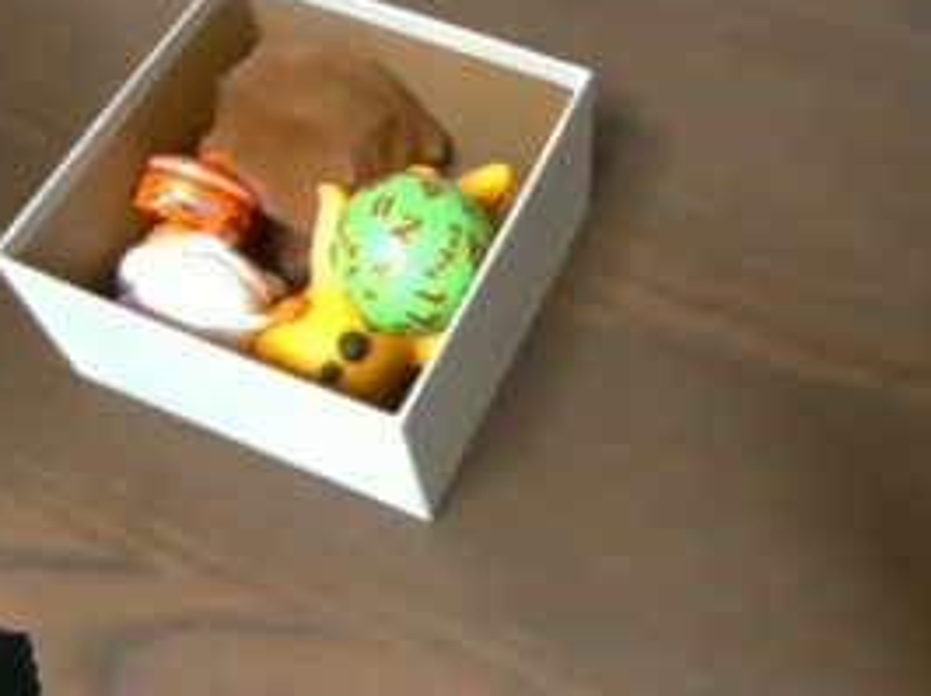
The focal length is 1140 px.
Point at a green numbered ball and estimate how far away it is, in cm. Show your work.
Location: (414, 229)
Endpoints: (374, 329), (436, 181)
Size in the image = √((436 - 374)² + (329 - 181)²) = 160 px
Physical size ≈ 6.2 cm
Depth = focal length · physical size / size in the image = 1140 · 6.2 / 160 = 44.2 cm
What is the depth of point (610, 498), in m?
0.503
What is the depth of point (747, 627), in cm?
47.4
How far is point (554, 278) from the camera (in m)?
0.560
